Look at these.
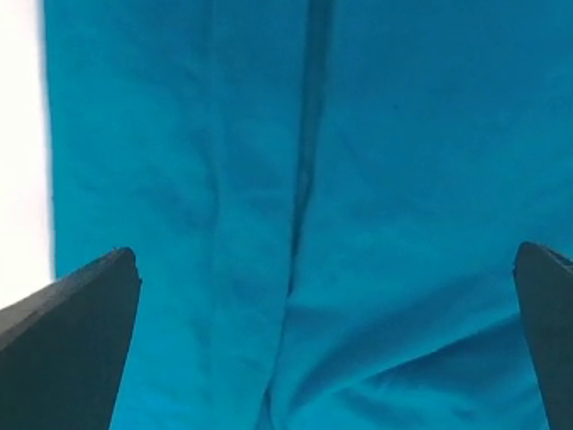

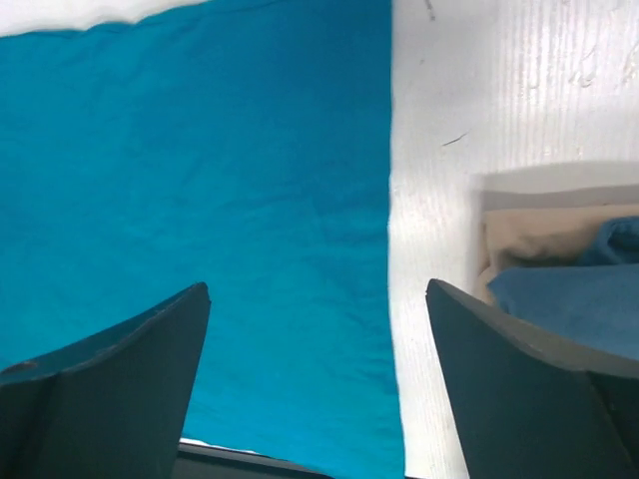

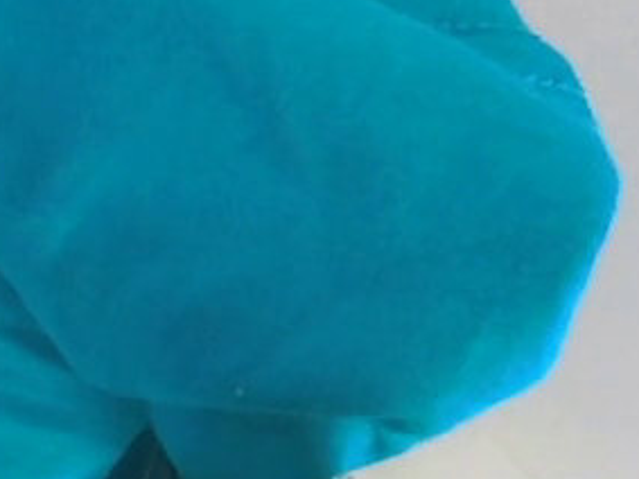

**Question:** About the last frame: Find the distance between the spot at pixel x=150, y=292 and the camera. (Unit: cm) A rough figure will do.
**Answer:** 12 centimetres

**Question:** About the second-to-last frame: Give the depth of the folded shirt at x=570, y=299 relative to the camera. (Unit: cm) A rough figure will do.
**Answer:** 18 centimetres

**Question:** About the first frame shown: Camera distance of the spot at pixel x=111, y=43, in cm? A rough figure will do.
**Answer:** 20 centimetres

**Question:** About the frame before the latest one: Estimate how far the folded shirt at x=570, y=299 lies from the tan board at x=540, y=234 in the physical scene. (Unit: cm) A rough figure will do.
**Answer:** 4 centimetres

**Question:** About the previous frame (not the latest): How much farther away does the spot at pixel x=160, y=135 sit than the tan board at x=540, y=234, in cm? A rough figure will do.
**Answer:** 7 centimetres

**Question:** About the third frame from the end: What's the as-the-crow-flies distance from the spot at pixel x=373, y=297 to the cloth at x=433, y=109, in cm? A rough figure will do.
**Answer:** 7 centimetres

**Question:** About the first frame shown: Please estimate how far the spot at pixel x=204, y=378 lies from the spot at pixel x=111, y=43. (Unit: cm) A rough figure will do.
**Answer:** 13 centimetres

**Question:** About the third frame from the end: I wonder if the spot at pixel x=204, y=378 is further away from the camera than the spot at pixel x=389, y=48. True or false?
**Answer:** true

